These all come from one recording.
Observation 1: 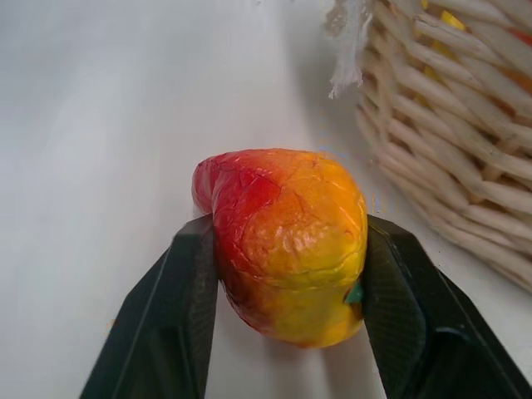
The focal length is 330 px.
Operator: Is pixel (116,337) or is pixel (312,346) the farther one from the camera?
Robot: pixel (312,346)
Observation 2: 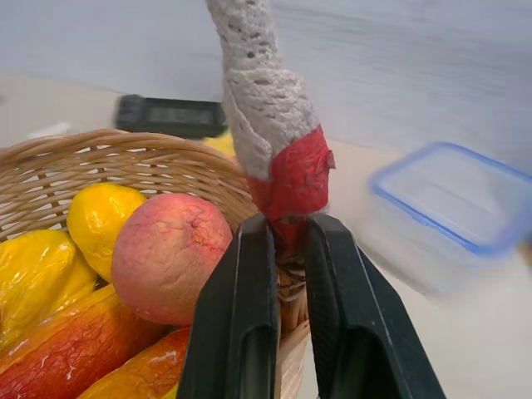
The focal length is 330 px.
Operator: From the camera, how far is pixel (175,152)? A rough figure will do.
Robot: approximately 211 millimetres
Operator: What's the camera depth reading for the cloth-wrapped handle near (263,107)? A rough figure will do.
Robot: approximately 78 millimetres
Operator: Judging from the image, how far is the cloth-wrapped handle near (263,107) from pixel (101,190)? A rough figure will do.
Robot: approximately 158 millimetres
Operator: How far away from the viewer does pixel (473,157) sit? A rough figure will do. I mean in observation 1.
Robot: approximately 98 millimetres
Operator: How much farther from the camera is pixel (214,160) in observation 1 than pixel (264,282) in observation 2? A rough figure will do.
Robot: 46 millimetres
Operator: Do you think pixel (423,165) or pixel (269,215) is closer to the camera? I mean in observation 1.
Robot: pixel (269,215)
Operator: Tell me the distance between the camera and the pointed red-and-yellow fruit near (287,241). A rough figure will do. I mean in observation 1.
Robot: approximately 71 millimetres
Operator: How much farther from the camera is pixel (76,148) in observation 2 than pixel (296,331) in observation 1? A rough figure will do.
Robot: 124 millimetres
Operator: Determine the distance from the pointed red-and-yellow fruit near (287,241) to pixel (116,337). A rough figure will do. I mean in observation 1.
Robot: approximately 38 millimetres
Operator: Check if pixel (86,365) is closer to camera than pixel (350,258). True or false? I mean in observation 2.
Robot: false
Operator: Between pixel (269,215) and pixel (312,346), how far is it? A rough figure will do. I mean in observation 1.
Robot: approximately 37 millimetres
